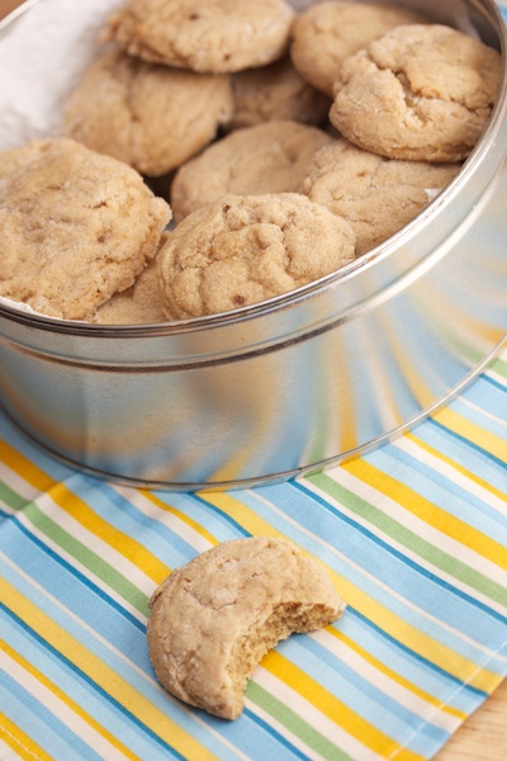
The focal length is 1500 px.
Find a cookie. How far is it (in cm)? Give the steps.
Position in the image: (249, 251)
Edges: (160, 277), (347, 223)
Size in the image = sqrt((347 - 160)^2 + (277 - 223)^2) = 195 px
Physical size ≈ 6.7 cm
Distance from the camera = focal length * physical size / size in the image = 1500 * 6.7 / 195 = 51.5 cm
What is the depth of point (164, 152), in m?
0.632
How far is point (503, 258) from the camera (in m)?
0.555
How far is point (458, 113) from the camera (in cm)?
54.8
